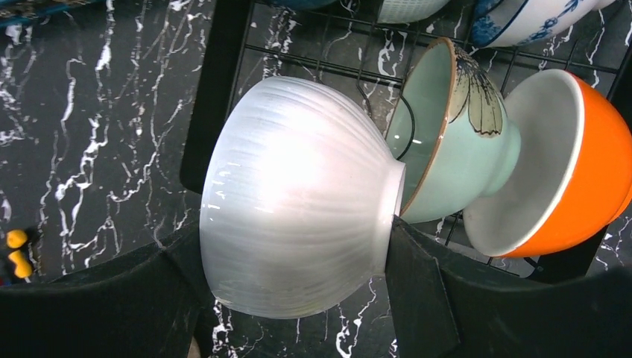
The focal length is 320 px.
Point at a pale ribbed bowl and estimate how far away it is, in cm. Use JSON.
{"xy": [301, 197], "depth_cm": 11.1}
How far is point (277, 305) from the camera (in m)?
0.122
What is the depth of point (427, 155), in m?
0.239
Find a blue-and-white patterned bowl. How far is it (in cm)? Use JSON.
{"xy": [514, 22], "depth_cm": 17.0}
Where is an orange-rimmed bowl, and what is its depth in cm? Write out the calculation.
Pixel: (565, 195)
Edges: (528, 256), (591, 88)
Size in pixels = √((591 − 528)² + (256 − 88)²) = 179 px
Real size ≈ 9.1 cm
Distance = focal length × real size / size in pixels = 320 × 9.1 / 179 = 16.3 cm
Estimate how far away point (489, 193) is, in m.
0.194
